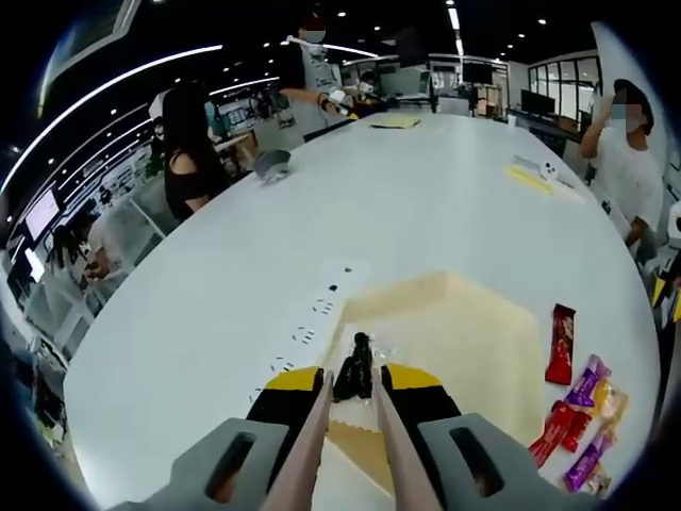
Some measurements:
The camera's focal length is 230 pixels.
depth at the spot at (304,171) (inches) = 24.3
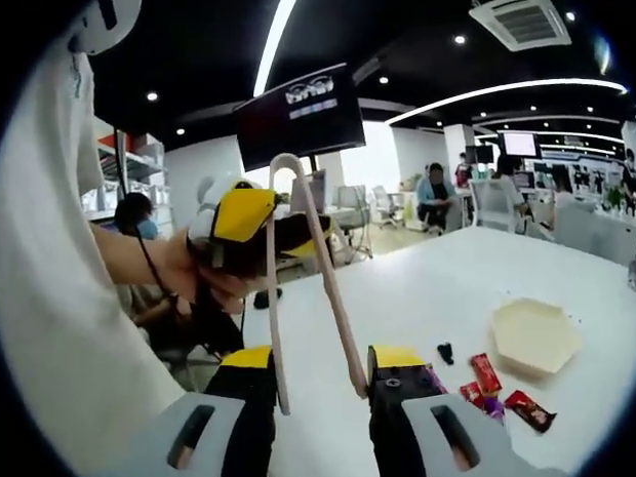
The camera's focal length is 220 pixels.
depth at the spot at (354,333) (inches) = 15.6
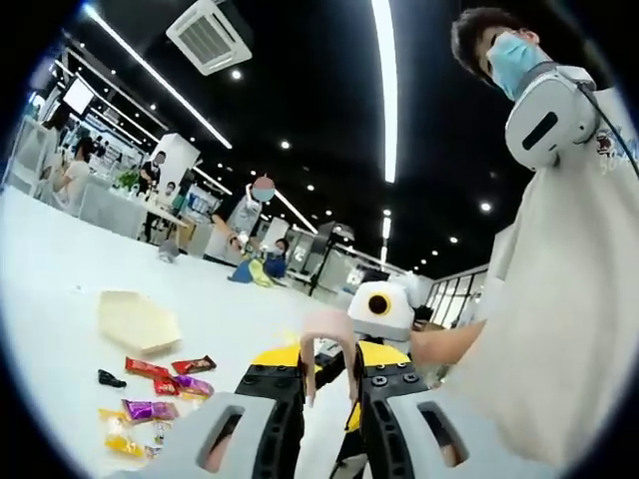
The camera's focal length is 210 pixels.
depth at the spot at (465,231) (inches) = 135.2
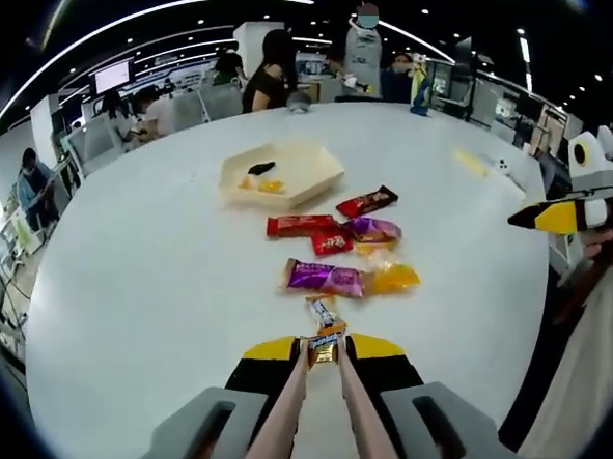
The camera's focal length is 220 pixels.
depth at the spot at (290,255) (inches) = 9.6
